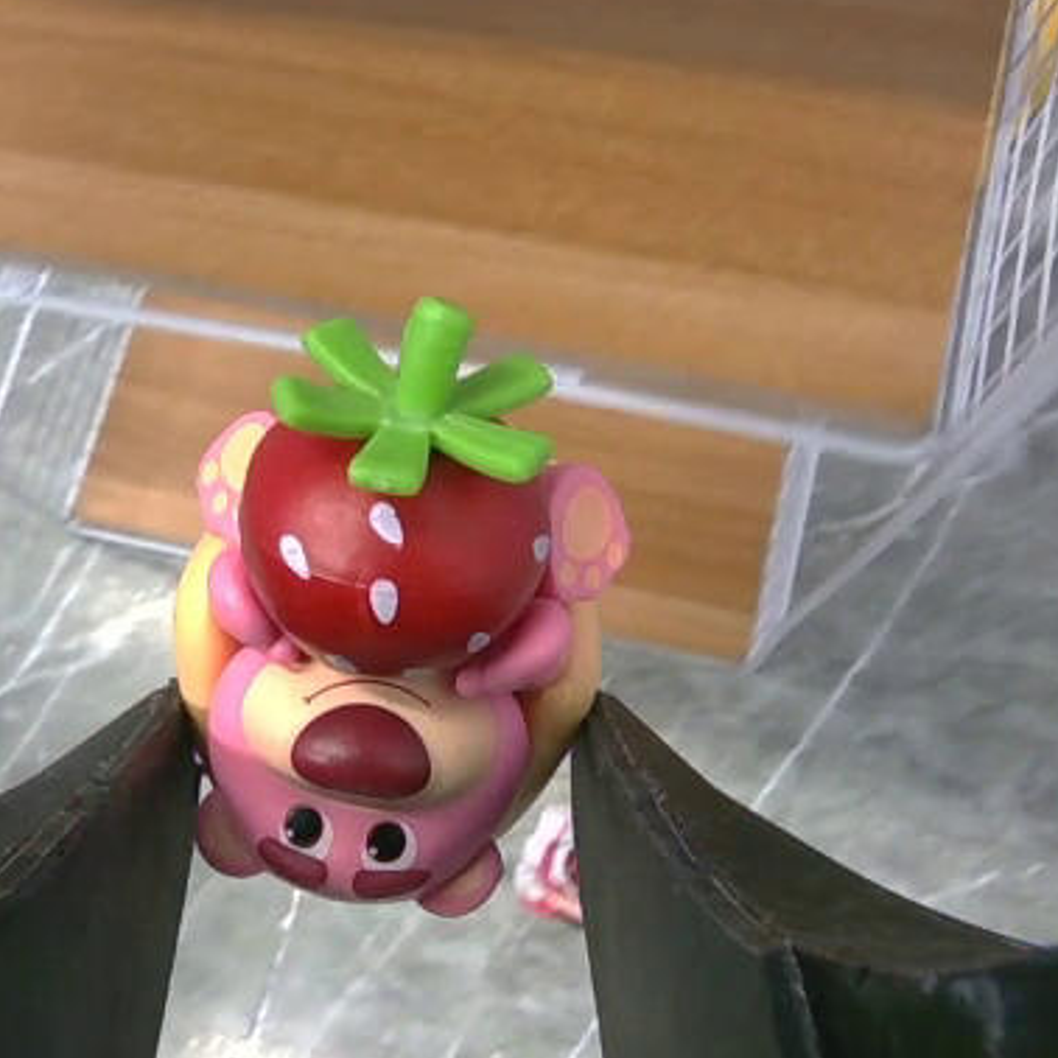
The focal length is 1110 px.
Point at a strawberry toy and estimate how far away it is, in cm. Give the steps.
Location: (396, 502)
Endpoints: (244, 485), (547, 485)
Apparent size = 547 - 244 = 303 px
Actual size ≈ 3.3 cm
Depth = focal length · actual size / apparent size = 1110 · 3.3 / 303 = 12.1 cm
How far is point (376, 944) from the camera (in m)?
0.435
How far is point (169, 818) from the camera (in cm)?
12.9
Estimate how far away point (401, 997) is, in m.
0.429
